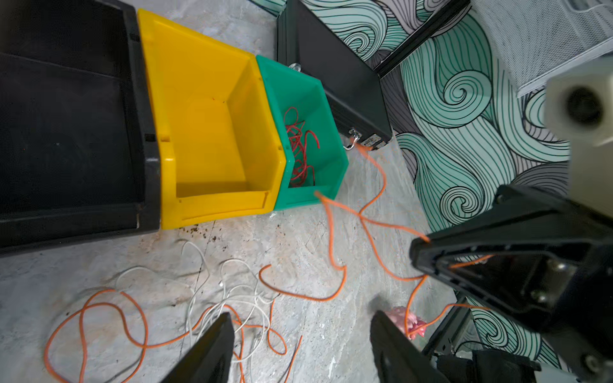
1. After turning this image 90 degrees to the left, is the black bin seen at x=79, y=156 in the bottom or top half?
bottom
2. Which half of a non-mirrored copy of this photo contains the part of the black bin seen at x=79, y=156, left or right?
left
